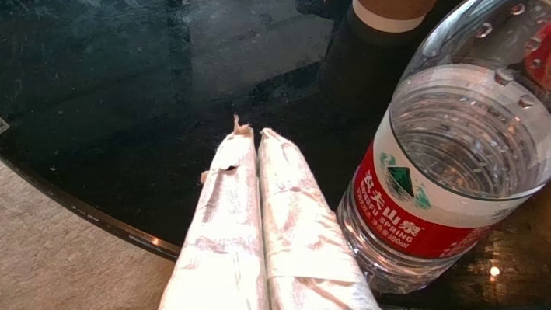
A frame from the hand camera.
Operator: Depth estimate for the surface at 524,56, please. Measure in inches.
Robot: That's 6.2 inches.
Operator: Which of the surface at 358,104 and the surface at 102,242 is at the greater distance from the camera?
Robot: The farther one is the surface at 102,242.
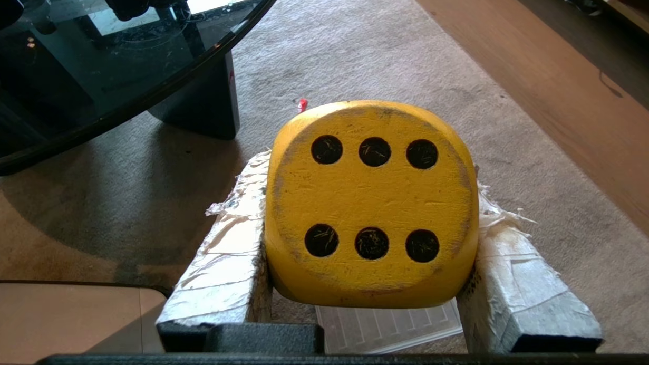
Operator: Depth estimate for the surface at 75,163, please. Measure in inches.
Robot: That's 32.0 inches.
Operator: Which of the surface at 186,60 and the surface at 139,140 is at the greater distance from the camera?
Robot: The farther one is the surface at 139,140.
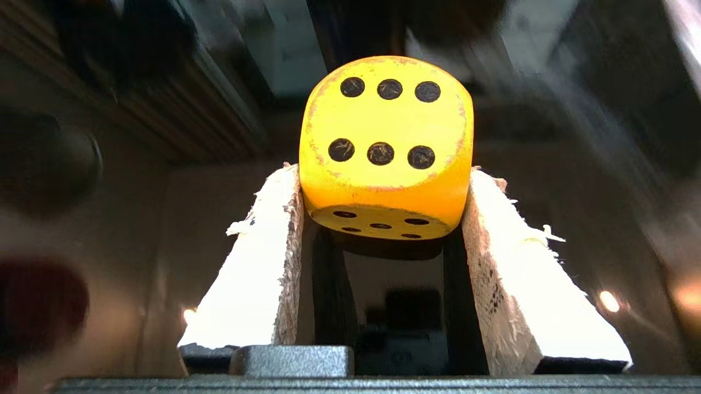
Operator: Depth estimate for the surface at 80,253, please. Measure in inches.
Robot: That's 6.2 inches.
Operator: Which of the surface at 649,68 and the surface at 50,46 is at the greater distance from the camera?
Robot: The farther one is the surface at 50,46.
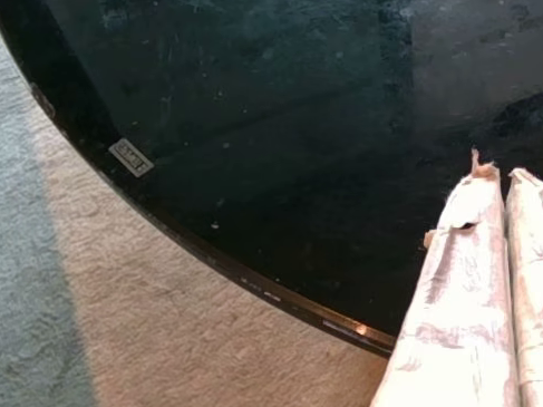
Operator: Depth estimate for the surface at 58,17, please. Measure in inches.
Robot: That's 17.2 inches.
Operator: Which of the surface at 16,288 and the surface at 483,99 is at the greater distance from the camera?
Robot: The farther one is the surface at 16,288.
